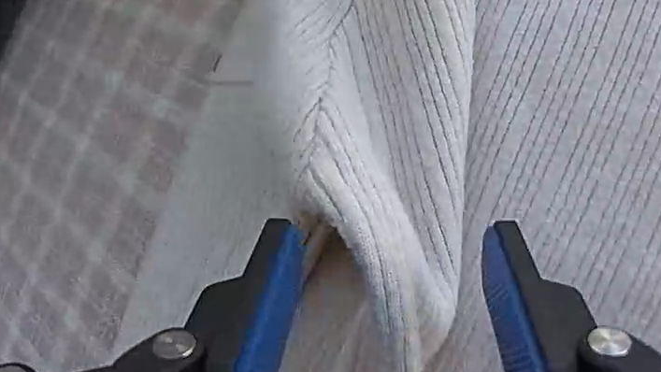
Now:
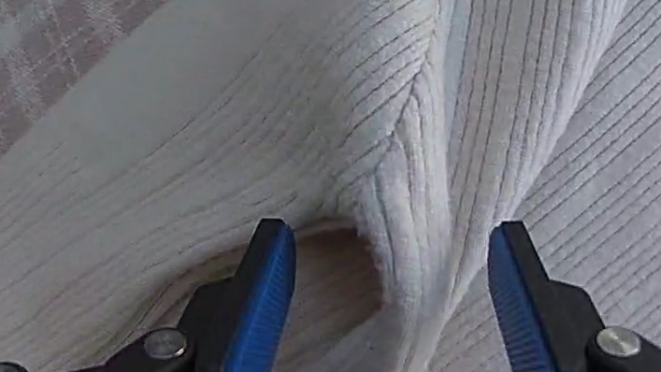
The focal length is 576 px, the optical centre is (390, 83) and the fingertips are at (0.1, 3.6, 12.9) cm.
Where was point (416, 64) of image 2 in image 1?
[319, 91]
